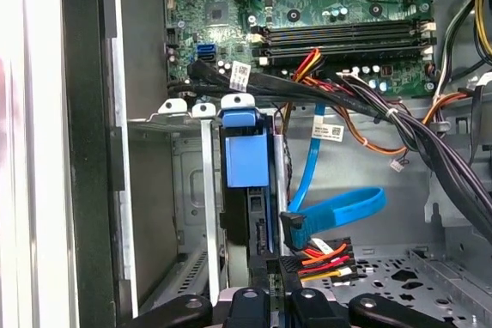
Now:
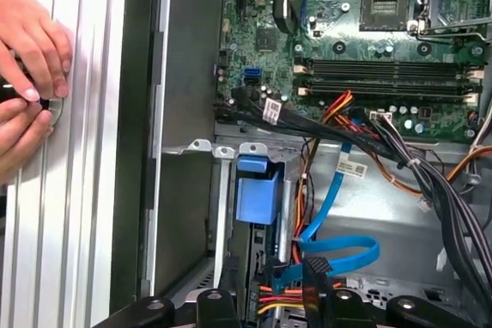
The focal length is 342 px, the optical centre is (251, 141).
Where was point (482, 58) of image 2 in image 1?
[429, 14]
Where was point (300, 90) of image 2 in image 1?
[261, 60]
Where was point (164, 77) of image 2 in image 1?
[120, 27]
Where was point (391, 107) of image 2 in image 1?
[355, 68]
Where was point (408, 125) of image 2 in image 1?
[372, 85]
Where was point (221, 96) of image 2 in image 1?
[174, 78]
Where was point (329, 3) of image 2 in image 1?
out of view
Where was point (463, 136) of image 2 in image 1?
[423, 90]
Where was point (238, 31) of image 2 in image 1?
[184, 7]
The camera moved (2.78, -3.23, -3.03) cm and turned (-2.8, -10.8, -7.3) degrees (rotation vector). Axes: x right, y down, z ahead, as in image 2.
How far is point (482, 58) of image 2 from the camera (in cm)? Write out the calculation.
Same point in image 1: (429, 14)
Lens distortion: small
Without the rotation = (429, 14) rotated by (2.8, 10.8, 7.3) degrees = (545, 8)
Shift in x = 545 - 482 = 63 px
Pixels from centre = 545 - 251 = 294 px
Depth = (focal length · move right - pixels from centre · move ahead) / shift = (342 · 2.78 - 294 · (-3.03)) / 63 = (950.76 - (-890.82)) / 63 = 1841.58 / 63 = 29.2 cm
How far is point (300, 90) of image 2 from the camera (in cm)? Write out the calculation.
Same point in image 1: (261, 60)
Lens distortion: small
Without the rotation = (261, 60) rotated by (2.8, 10.8, 7.3) degrees = (339, 46)
Shift in y = 46 - 90 = -44 px
Pixels from centre = 46 - 141 = -95 px
Depth = (focal length · move down - pixels from centre · move ahead) / shift = (342 · (-3.23) - (-95) · (-3.03)) / (-44) = (-1104.66 - 287.85) / (-44) = -1392.51 / (-44) = 31.6 cm
